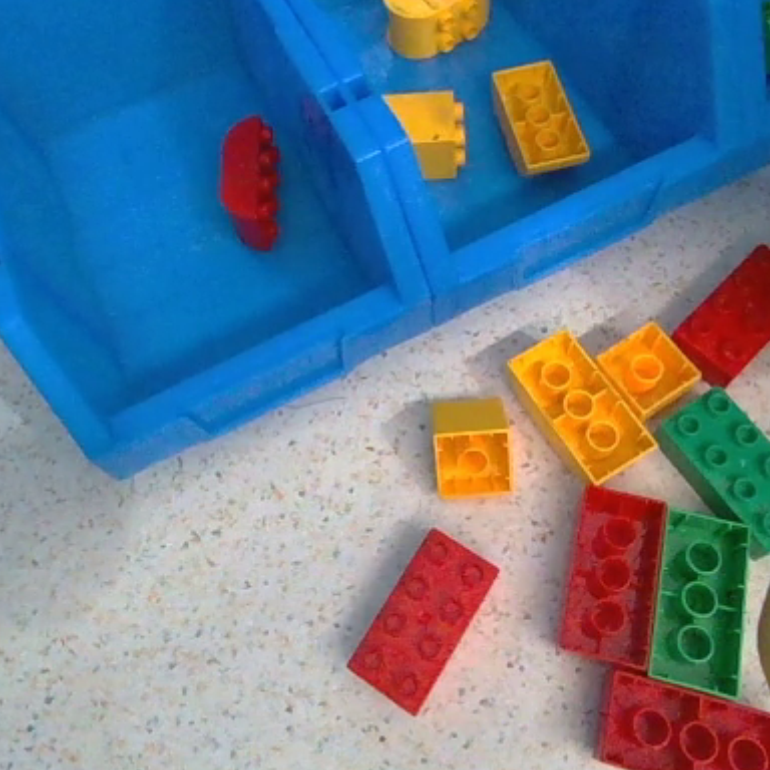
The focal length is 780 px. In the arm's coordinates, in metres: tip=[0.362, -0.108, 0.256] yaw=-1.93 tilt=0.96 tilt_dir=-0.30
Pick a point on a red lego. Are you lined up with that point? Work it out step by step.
Red lego: pixel (408, 644)
Where the gripper would land if it went straight down: (422, 695)
Offset right in the picture ≈ -0.004 m
Offset up in the picture ≈ 0.018 m
Picture right, in the arm's axes = (cos(yaw), sin(yaw)) = (cos(-1.93), sin(-1.93)) = (-0.352, -0.936)
Picture up, in the arm's axes = (-sin(yaw), cos(yaw)) = (0.936, -0.352)
Move = offset right × picture right + offset up × picture up = -0.004 × (-0.352, -0.936) + 0.018 × (0.936, -0.352) = (0.018, -0.003) m
New position = tip + move = (0.362, -0.108) + (0.018, -0.003) = (0.380, -0.111) m
Length of the move = √(0.018² + (-0.003)²) = 0.018 m
Lined up (within 0.02 m)? 0.018 < 0.02, so yes
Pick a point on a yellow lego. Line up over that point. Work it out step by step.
Yellow lego: pixel (568, 394)
Where the gripper would land if it went straight down: (422, 695)
Offset right in the picture ≈ 0.066 m
Offset up in the picture ≈ 0.115 m
Picture right, in the arm's axes = (cos(yaw), sin(yaw)) = (cos(-1.93), sin(-1.93)) = (-0.352, -0.936)
Picture up, in the arm's axes = (-sin(yaw), cos(yaw)) = (0.936, -0.352)
Move = offset right × picture right + offset up × picture up = 0.066 × (-0.352, -0.936) + 0.115 × (0.936, -0.352) = (0.084, -0.102) m
New position = tip + move = (0.362, -0.108) + (0.084, -0.102) = (0.446, -0.210) m
Length of the move = √(0.084² + (-0.102)²) = 0.132 m
Lined up before the move (within 0.02 m)? 0.132 ≥ 0.02, so no
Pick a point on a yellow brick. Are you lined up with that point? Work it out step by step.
Yellow brick: pixel (652, 373)
Where the gripper would land if it went straight down: (422, 695)
Offset right in the picture ≈ 0.104 m
Offset up in the picture ≈ 0.126 m
Picture right, in the arm's axes = (cos(yaw), sin(yaw)) = (cos(-1.93), sin(-1.93)) = (-0.352, -0.936)
Picture up, in the arm's axes = (-sin(yaw), cos(yaw)) = (0.936, -0.352)
Move = offset right × picture right + offset up × picture up = 0.104 × (-0.352, -0.936) + 0.126 × (0.936, -0.352) = (0.081, -0.142) m
New position = tip + move = (0.362, -0.108) + (0.081, -0.142) = (0.443, -0.250) m
Length of the move = √(0.081² + (-0.142)²) = 0.163 m
Lined up (within 0.02 m)? 0.163 ≥ 0.02, so no
